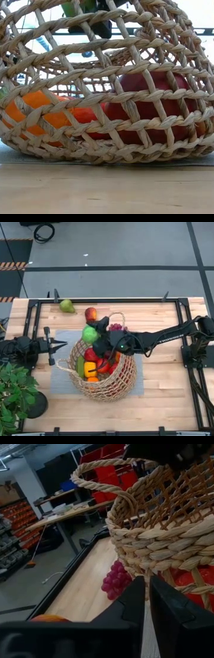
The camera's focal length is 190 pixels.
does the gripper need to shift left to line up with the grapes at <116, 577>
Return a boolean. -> true
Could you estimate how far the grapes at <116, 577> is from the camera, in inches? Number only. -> 16.2
